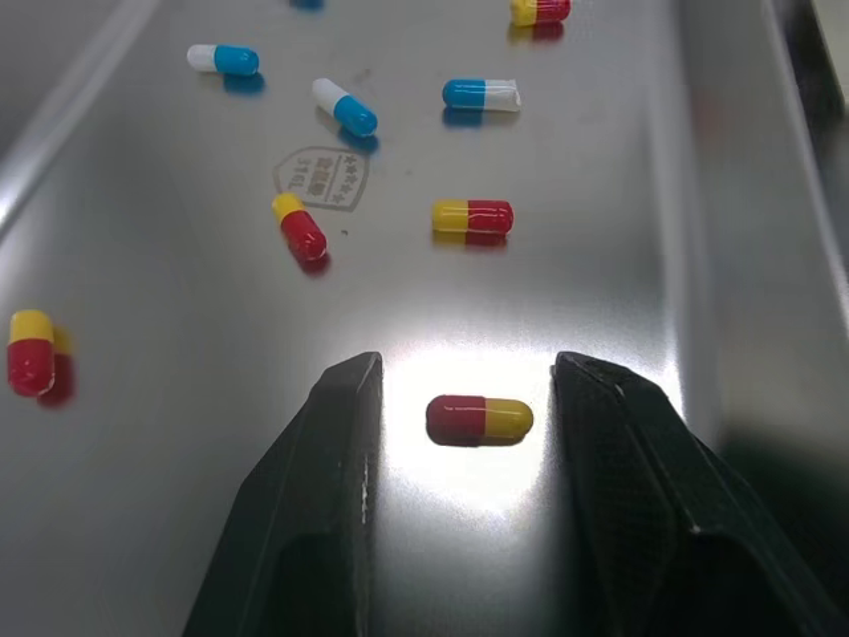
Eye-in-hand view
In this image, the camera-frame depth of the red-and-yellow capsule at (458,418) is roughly 9.7 cm.
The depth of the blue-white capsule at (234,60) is 14.3 cm.
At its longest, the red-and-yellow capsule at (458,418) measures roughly 2.0 cm.
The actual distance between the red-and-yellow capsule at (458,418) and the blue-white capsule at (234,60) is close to 11.7 cm.
